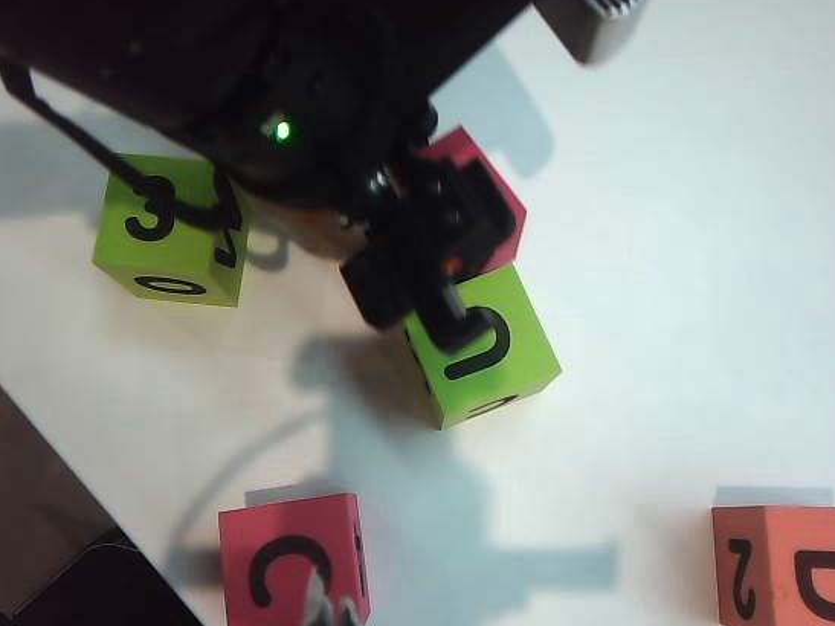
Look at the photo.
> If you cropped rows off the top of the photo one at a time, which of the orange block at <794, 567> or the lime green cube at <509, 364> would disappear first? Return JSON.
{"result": "the lime green cube"}
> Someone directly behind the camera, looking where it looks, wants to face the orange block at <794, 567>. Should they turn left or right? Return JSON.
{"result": "right"}
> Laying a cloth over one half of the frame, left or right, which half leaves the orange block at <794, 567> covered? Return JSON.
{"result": "right"}
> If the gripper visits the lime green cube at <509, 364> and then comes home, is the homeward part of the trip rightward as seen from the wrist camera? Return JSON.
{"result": "no"}
